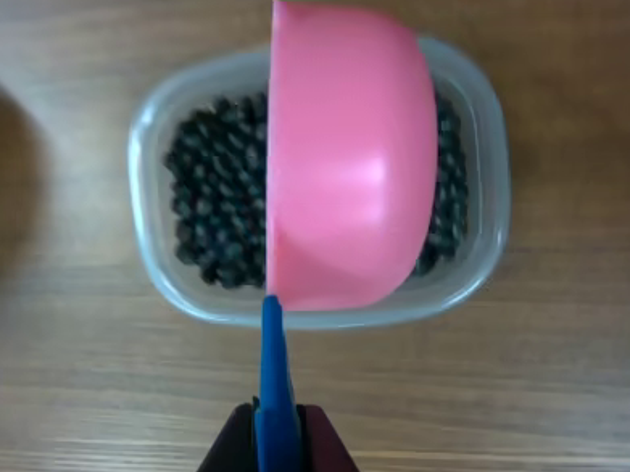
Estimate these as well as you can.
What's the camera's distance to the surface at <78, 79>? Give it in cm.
around 30.6 cm
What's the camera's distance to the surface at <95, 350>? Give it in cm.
around 32.8 cm
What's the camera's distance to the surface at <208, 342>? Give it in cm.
around 31.6 cm
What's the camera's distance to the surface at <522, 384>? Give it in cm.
around 29.3 cm
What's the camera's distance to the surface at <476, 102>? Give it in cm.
around 21.1 cm
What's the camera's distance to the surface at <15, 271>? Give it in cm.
around 32.9 cm
